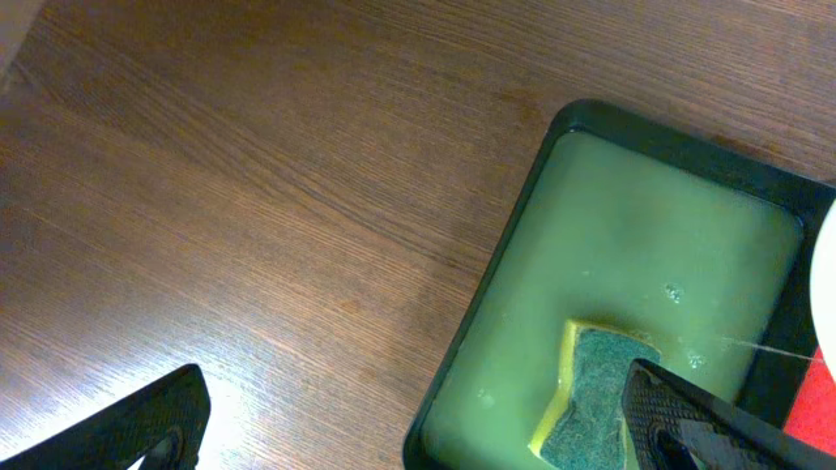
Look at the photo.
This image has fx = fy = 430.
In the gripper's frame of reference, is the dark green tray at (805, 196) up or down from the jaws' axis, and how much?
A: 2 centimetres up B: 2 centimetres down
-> B
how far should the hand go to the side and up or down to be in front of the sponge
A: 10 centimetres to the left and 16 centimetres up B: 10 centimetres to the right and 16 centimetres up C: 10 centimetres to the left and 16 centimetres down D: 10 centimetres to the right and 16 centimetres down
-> D
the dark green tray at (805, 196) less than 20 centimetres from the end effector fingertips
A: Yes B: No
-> B
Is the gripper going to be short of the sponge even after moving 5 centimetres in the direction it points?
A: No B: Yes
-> B
